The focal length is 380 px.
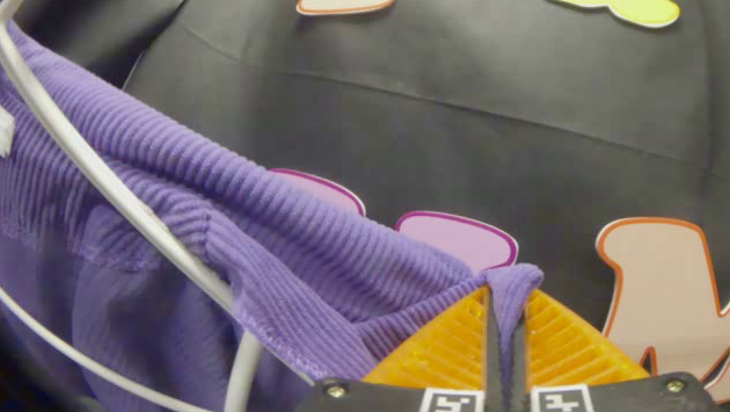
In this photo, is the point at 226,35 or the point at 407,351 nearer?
the point at 407,351

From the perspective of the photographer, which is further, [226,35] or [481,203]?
[226,35]

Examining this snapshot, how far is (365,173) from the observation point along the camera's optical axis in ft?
1.278

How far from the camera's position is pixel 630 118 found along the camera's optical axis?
30.5 centimetres

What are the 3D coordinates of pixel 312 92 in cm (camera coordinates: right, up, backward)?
(-7.0, 14.9, -43.2)

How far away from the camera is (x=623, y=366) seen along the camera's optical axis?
76 mm

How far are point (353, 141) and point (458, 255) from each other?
17.6cm

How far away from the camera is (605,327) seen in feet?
0.914

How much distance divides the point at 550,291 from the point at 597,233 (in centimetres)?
7.8

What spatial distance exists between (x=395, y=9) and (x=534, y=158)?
285mm

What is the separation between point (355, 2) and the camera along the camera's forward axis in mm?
439

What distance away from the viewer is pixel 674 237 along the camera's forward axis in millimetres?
253

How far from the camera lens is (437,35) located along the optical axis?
393 mm

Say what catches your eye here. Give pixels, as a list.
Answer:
- white hanger (95, 180)

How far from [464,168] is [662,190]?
0.209 m

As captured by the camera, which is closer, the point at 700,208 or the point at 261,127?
the point at 700,208

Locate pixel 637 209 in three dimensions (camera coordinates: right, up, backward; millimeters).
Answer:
(258, -16, -289)

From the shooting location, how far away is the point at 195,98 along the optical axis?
46.9cm
